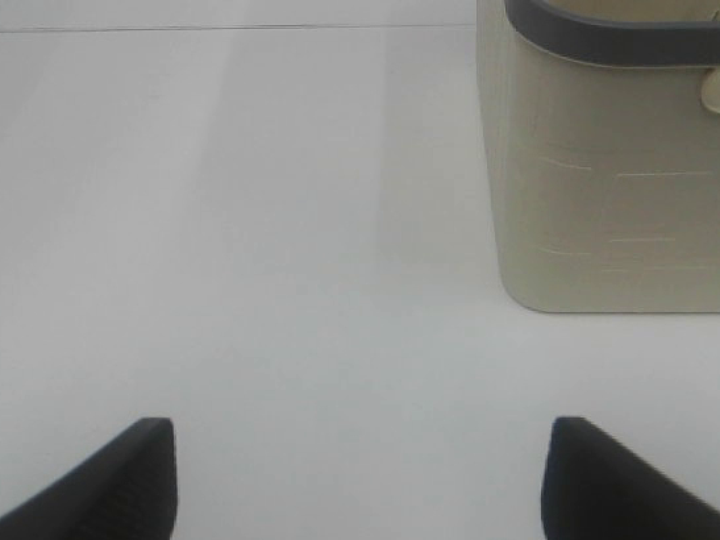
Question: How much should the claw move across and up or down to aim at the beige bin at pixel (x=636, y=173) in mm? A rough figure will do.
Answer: Right by 146mm and up by 9mm.

